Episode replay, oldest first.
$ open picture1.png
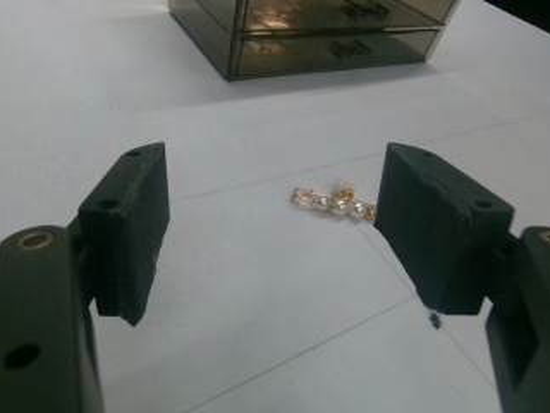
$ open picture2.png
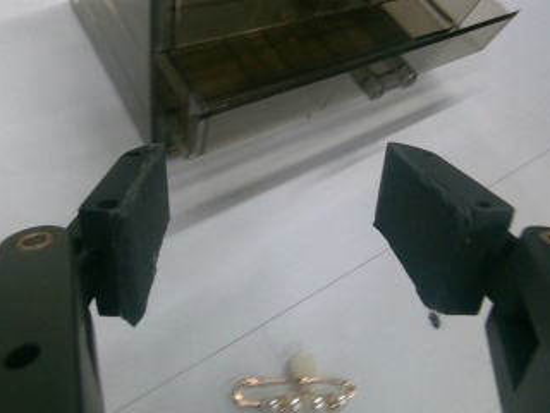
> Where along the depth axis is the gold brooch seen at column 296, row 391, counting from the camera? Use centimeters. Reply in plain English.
The camera sees the gold brooch seen at column 296, row 391 at a depth of 16.6 cm.
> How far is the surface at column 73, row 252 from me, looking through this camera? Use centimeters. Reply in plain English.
The photo places the surface at column 73, row 252 at a depth of 7.1 cm.
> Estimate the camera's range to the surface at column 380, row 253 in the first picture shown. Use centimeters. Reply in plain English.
The surface at column 380, row 253 in the first picture shown appears at a camera distance of 19.6 cm.
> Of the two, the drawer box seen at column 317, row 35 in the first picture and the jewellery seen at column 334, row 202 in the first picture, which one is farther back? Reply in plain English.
Looking at the drawer box seen at column 317, row 35 in the first picture and the jewellery seen at column 334, row 202 in the first picture, the one further back is the drawer box.
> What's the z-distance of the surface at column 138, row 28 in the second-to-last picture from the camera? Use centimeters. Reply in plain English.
Seen from the camera, the surface at column 138, row 28 in the second-to-last picture lies at a depth of 31.1 cm.
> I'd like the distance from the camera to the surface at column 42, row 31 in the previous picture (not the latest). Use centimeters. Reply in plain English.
The distance between the lens and the surface at column 42, row 31 in the previous picture (not the latest) is 27.1 cm.
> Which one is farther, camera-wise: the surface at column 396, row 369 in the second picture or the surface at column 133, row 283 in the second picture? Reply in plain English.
Ranking the surface at column 396, row 369 in the second picture and the surface at column 133, row 283 in the second picture by depth, the farther comes out as the surface at column 396, row 369 in the second picture.
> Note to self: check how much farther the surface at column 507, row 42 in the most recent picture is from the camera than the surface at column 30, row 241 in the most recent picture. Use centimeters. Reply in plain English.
Along the depth axis, the surface at column 507, row 42 in the most recent picture lies beyond the surface at column 30, row 241 in the most recent picture by 28.2 cm.
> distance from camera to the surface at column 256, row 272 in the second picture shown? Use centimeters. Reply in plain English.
The camera sees the surface at column 256, row 272 in the second picture shown at a depth of 18.7 cm.
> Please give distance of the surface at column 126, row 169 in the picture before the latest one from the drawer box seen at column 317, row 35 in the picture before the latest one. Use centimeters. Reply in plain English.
From the surface at column 126, row 169 in the picture before the latest one to the drawer box seen at column 317, row 35 in the picture before the latest one it is 24.8 cm.
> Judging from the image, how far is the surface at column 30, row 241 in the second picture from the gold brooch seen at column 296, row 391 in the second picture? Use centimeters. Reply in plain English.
The estimated distance from the gold brooch seen at column 296, row 391 in the second picture to the surface at column 30, row 241 in the second picture is 13.3 cm.
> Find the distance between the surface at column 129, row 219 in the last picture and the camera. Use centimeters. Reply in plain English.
The surface at column 129, row 219 in the last picture sits 7.8 cm from the camera.
